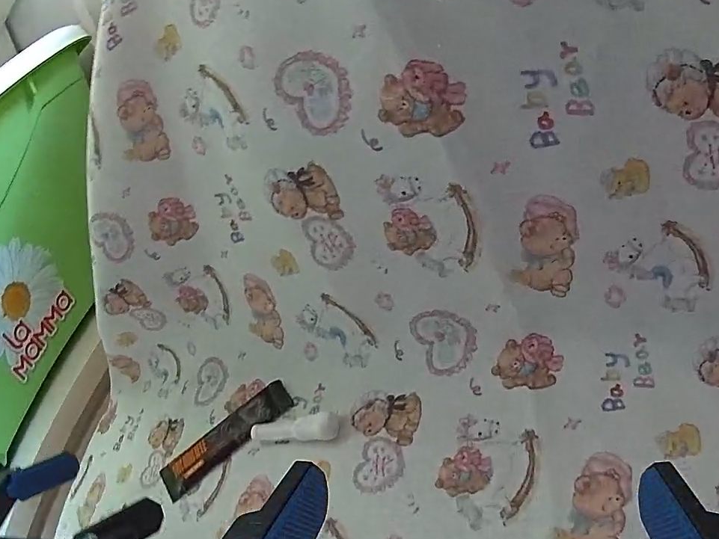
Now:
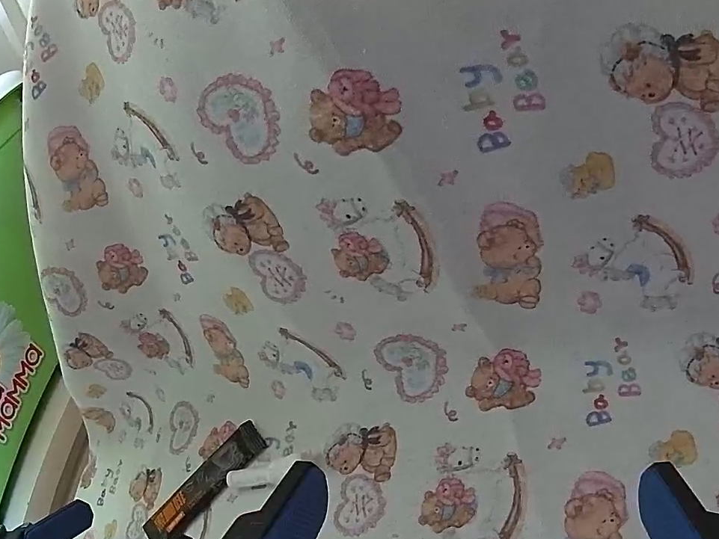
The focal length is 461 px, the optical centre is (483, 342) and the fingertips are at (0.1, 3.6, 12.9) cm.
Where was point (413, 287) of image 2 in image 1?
[455, 265]
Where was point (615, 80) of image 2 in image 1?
[657, 96]
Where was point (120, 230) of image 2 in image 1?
[177, 184]
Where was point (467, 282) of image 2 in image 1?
[505, 266]
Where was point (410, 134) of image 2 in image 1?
[470, 125]
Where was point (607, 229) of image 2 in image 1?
[638, 230]
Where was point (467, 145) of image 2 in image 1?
[521, 140]
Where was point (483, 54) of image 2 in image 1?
[544, 60]
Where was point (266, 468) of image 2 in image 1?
[292, 424]
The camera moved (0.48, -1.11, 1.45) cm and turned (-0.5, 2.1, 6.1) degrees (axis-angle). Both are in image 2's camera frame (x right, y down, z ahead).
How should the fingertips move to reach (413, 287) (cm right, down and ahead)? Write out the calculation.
In image 1: (455, 265)
Lens distortion: small
With the camera's turn undone = (455, 265) rotated by (0.5, -2.1, -6.1) degrees = (430, 265)
Disparity in y = 265 - 287 = -22 px
Pixels from centre = 265 - 342 = -77 px
Depth = (focal length * move down - pixels from centre * move ahead) / disparity = (461 * (-1.11) - (-77) * 1.45) / (-22) = (-511.71 - (-111.65)) / (-22) = -400.06 / (-22) = 18.2 cm
Right of the camera = (x - centre x) * depth / focal length = (413 - 483) * 18.2 / 461 = -2.8 cm
Down from the camera = (y - centre y) * depth / focal length = (287 - 342) * 18.2 / 461 = -2.2 cm
From the fingertips = (right, down, depth) - fingertips = (-2.8, -2.2, 18.2) - (0.1, 3.6, 12.9) = (-2.9, -5.8, 5.3) cm
Is that point where the fingertips would close? no
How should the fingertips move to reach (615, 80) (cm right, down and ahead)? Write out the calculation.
In image 1: (657, 96)
Lens distortion: too large to triangulate
Depth by eye ~ 11.6 cm
Right of the camera ~ 3.9 cm
Down from the camera ~ -7.7 cm
From the fingertips = (right, down, depth) - fingertips = (3.9, -7.7, 11.6) - (0.1, 3.6, 12.9) = (3.8, -11.3, -1.3) cm
Is that point where the fingertips would close? no
